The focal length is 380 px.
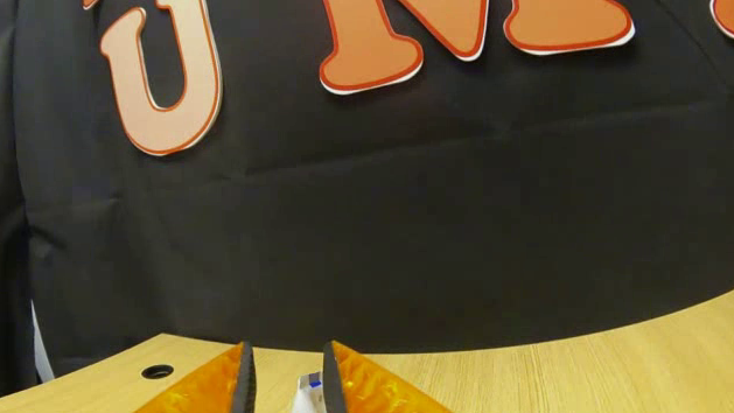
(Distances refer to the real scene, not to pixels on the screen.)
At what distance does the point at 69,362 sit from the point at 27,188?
0.474 metres

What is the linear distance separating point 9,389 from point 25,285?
0.295m

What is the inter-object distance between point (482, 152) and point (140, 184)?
1.563 ft

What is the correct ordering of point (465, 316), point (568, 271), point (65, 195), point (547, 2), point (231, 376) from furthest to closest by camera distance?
1. point (65, 195)
2. point (465, 316)
3. point (568, 271)
4. point (547, 2)
5. point (231, 376)

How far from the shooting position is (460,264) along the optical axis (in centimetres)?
38.3

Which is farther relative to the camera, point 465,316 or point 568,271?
point 465,316

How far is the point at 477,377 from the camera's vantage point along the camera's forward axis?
14.16 inches

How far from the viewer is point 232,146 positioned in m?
0.427

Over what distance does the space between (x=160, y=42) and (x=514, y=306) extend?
59.8cm

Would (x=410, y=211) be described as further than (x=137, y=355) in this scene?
No

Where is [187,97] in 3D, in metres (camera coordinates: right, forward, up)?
(-0.231, 0.430, 0.164)

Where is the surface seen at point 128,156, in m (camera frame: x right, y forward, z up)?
(-0.365, 0.489, 0.086)

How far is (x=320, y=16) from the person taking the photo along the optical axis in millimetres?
355

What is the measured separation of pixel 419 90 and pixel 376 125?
60mm

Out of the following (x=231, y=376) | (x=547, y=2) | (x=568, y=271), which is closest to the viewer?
(x=231, y=376)

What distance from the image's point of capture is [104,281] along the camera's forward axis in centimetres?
54.7

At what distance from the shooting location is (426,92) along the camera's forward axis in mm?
349

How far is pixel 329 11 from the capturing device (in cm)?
34.9

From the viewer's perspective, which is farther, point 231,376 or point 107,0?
point 107,0

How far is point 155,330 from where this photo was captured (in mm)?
552

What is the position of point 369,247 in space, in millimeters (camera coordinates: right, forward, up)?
(4, 408, -51)

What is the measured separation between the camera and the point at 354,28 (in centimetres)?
34.9

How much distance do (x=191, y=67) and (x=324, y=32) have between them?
0.195m
